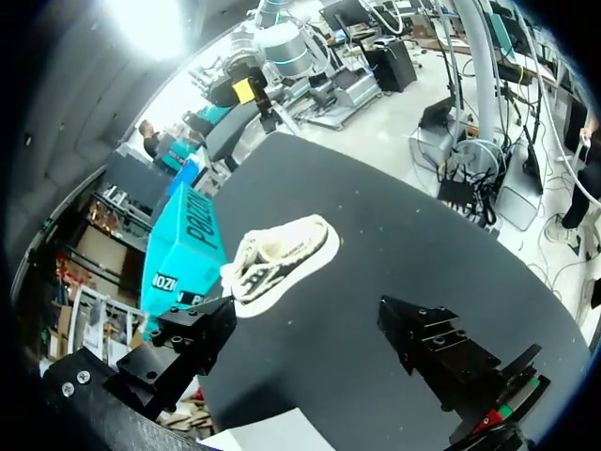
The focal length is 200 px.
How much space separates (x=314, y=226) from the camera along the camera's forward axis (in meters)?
0.333

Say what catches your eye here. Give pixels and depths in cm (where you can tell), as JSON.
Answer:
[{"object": "box", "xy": [183, 248], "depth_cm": 38.8}, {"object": "shoe", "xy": [283, 258]}]

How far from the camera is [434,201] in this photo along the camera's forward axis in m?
0.270

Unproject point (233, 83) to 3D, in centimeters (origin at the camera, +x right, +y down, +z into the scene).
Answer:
(-10.7, -21.8, 21.8)

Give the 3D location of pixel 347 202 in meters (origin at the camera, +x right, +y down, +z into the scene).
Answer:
(0.079, -0.054, 0.366)

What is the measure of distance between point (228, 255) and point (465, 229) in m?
0.528

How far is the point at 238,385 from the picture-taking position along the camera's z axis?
302 millimetres

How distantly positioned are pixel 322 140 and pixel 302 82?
66.55 inches

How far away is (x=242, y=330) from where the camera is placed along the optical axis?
36.4cm

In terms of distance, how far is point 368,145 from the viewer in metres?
1.459

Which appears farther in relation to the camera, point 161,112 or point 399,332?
point 161,112

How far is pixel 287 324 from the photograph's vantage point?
0.317 meters

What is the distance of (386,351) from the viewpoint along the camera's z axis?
214mm

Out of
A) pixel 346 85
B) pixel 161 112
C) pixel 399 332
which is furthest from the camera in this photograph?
pixel 161 112

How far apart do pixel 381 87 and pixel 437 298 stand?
7.651ft

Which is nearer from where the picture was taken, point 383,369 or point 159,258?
point 383,369

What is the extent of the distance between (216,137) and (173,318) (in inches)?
73.16

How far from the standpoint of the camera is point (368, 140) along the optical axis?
148.3 centimetres
